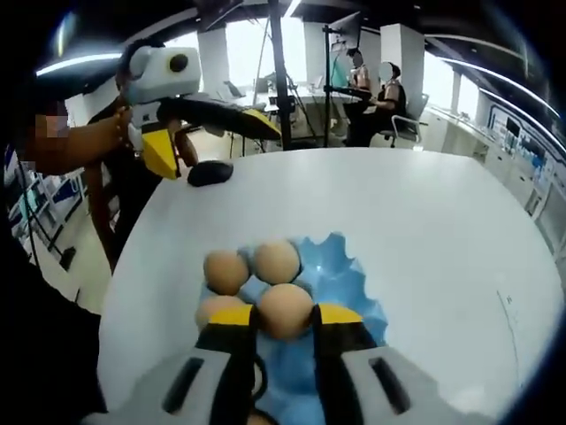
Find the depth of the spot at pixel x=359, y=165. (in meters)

0.372 meters

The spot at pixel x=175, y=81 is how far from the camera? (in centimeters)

12.9 centimeters

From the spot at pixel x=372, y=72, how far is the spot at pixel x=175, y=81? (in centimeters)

251.7 centimeters

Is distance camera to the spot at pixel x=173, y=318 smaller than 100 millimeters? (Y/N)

N

